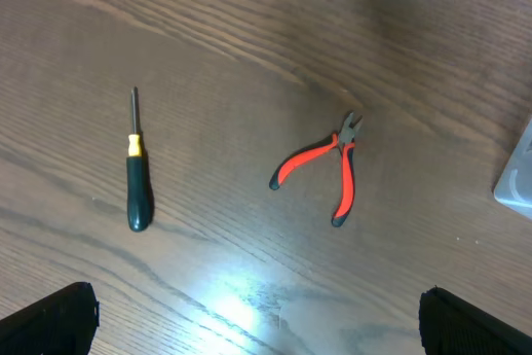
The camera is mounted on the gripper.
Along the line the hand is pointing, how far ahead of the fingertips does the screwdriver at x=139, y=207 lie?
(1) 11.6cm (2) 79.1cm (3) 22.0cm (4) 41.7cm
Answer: 3
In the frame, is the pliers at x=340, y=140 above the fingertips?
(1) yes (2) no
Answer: 1
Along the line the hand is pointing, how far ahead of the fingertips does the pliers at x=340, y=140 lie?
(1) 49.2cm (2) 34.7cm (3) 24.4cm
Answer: 3
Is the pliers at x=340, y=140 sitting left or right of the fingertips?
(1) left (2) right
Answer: 2
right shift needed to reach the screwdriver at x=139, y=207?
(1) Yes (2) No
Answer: 2
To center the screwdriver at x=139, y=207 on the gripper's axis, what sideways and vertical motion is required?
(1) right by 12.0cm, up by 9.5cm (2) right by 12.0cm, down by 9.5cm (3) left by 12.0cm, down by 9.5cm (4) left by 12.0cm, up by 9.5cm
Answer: 3
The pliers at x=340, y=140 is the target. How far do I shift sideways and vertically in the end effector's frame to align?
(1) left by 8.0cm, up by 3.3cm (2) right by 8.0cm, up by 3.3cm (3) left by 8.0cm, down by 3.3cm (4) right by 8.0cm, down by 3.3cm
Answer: 4
